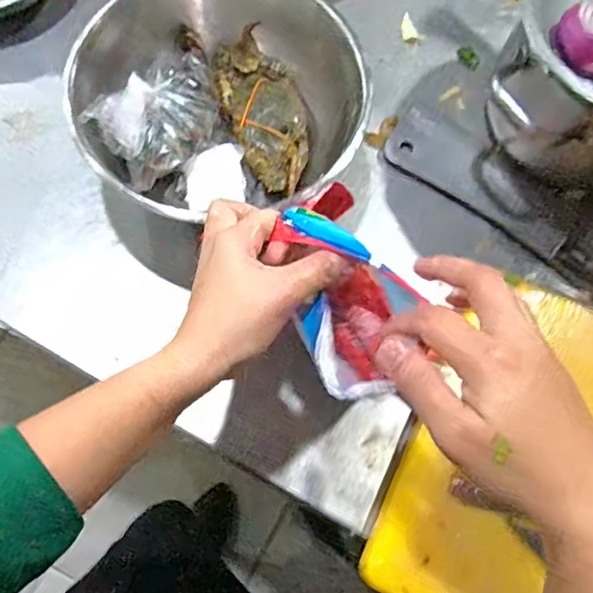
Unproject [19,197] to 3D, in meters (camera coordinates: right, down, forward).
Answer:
(-0.280, -0.099, 0.537)

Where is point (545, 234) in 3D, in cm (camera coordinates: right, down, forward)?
(23.8, -5.7, 57.3)

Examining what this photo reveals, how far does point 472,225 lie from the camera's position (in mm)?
584

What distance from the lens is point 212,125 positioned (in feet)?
1.779

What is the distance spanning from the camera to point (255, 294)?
315 mm

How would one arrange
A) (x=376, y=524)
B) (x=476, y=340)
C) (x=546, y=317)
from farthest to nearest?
1. (x=546, y=317)
2. (x=376, y=524)
3. (x=476, y=340)

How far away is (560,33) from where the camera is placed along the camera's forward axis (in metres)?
0.515

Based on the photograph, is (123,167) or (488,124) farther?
(488,124)

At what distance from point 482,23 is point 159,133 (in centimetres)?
40.1

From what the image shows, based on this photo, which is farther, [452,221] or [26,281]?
[452,221]

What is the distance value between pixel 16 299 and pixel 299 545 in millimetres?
926

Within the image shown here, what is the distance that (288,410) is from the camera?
1.628 ft

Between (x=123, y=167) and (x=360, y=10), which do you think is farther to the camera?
(x=360, y=10)

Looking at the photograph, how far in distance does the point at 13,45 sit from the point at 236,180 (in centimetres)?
30.7

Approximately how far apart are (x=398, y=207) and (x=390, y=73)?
0.161 m

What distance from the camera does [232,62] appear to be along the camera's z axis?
1.845ft

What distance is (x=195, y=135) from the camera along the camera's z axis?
20.54 inches

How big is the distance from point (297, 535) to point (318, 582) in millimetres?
106

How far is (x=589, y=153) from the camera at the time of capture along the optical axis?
0.572m

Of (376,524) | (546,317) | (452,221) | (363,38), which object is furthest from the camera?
(363,38)

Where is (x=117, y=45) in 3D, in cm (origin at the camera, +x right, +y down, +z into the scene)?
(-16.5, -22.7, 50.5)

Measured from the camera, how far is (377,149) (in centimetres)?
60.5

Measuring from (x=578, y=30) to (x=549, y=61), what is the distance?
0.031m
